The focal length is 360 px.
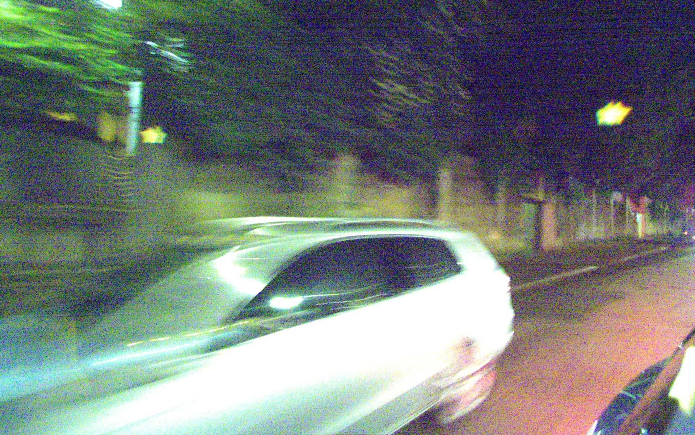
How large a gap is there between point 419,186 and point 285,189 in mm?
3956

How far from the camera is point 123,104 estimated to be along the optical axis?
447 centimetres

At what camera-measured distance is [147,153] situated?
5147 mm

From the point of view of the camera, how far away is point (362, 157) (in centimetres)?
802

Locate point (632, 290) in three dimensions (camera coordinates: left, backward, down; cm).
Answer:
(-610, -758, 157)

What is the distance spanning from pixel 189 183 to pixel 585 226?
61.3ft

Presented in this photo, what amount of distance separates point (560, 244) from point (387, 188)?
11002mm

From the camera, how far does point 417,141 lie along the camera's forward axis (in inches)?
307

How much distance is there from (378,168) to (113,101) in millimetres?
5227

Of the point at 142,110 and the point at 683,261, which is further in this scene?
the point at 683,261

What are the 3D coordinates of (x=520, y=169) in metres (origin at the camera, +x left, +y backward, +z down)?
(-6.49, -13.15, -1.53)

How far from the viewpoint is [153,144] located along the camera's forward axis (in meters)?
5.18

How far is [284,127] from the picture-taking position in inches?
230

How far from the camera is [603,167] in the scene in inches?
725

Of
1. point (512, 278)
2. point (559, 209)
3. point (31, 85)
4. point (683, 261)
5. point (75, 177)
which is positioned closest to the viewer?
point (31, 85)

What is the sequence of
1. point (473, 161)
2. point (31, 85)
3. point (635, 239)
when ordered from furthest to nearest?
1. point (635, 239)
2. point (473, 161)
3. point (31, 85)

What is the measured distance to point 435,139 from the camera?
329 inches

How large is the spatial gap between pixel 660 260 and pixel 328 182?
1334 centimetres

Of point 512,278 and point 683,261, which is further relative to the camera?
point 683,261

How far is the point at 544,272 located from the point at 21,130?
39.0ft

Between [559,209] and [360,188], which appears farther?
[559,209]

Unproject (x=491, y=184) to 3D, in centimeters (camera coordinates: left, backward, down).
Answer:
(-471, -1141, -89)

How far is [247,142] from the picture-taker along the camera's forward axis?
5910mm
